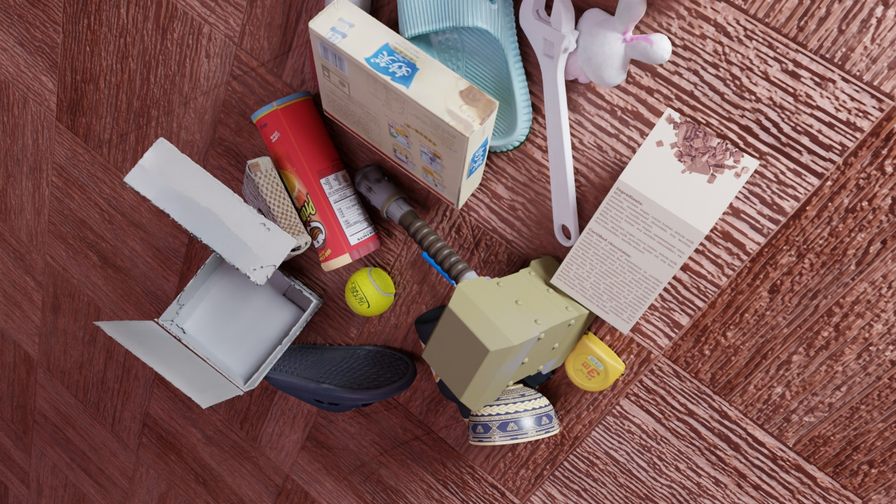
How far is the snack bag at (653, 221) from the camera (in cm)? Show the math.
Edges: (715, 133), (590, 310)
Physical size across the line of sight ≈ 21.5 cm
Size in the image = √((715 − 590)² + (310 − 133)²) = 217 px
Focal length ≈ 640 px
Depth = focal length × physical size ÷ size in the image = 640 × 21.5 ÷ 217 = 63.4 cm
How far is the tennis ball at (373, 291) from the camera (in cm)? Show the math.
Edges: (344, 291), (395, 291)
Physical size across the line of sight ≈ 6.8 cm
Size in the image = 395 − 344 = 51 px
Depth = focal length × physical size ÷ size in the image = 640 × 6.8 ÷ 51 = 85.3 cm
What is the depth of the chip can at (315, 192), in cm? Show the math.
Edges: (278, 99), (356, 260)
Physical size across the line of sight ≈ 22.8 cm
Size in the image = √((356 − 278)² + (260 − 99)²) = 179 px
Depth = focal length × physical size ÷ size in the image = 640 × 22.8 ÷ 179 = 81.5 cm
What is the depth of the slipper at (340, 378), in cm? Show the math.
Edges: (264, 376), (415, 378)
Physical size across the line of sight ≈ 21.9 cm
Size in the image = √((415 − 264)² + (378 − 376)²) = 151 px
Depth = focal length × physical size ÷ size in the image = 640 × 21.9 ÷ 151 = 92.8 cm
